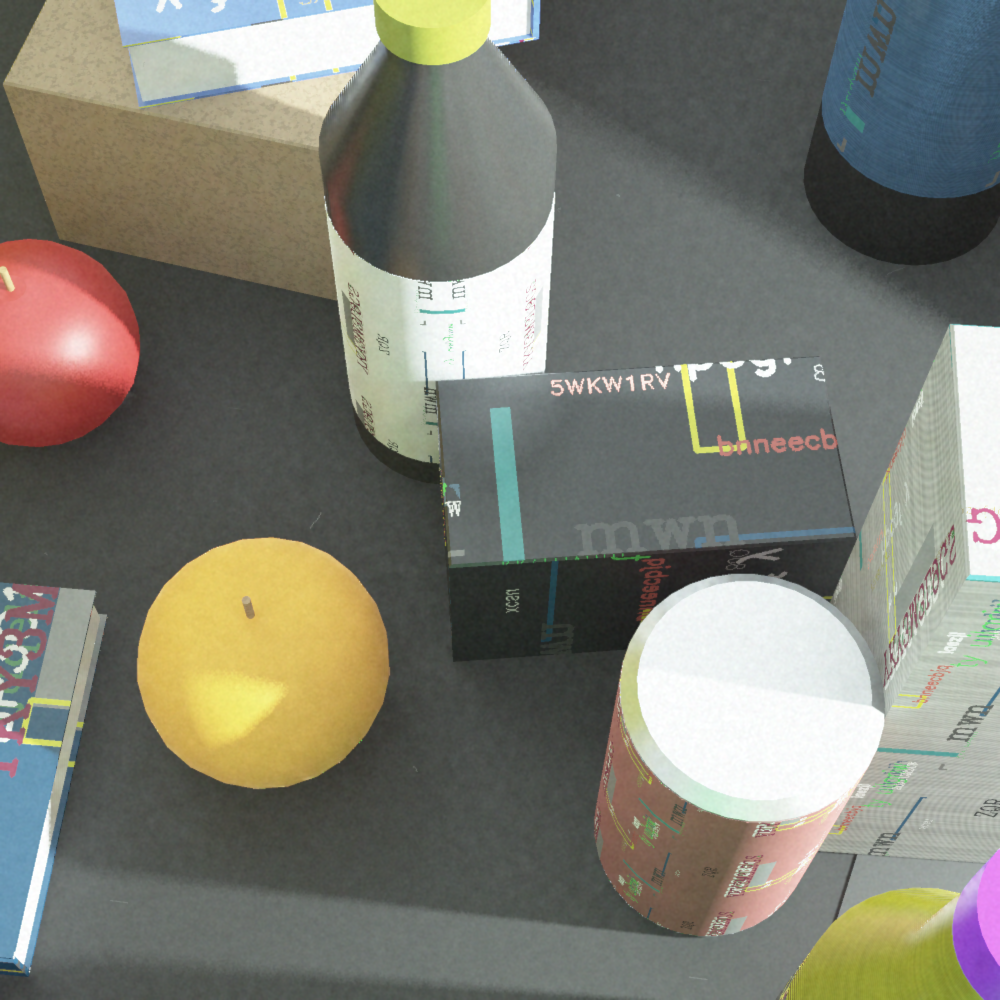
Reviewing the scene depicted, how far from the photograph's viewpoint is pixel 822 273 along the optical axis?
62.8 cm

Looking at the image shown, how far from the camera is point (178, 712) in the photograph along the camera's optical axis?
48.7cm

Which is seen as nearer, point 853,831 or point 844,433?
point 853,831

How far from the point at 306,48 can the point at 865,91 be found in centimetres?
18.7

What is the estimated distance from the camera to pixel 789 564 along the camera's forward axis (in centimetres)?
50.7

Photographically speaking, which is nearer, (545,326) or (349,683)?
(349,683)

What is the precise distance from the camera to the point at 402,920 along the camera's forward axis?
51.4cm

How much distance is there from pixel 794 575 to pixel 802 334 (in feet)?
0.433

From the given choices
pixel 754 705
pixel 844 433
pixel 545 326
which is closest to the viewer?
pixel 754 705

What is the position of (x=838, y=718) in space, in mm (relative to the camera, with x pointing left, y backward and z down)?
(-83, -416, 54)

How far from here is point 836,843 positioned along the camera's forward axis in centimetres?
51.5

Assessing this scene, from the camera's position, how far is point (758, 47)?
680 mm

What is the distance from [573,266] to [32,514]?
0.214 meters

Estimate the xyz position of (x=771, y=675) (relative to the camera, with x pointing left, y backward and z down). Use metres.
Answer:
(-0.067, -0.421, 0.044)

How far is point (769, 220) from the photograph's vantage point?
639mm

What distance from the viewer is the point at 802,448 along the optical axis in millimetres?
510

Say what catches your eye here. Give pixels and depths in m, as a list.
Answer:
- bottle (436, 221): 0.459 m
- box (630, 496): 0.502 m
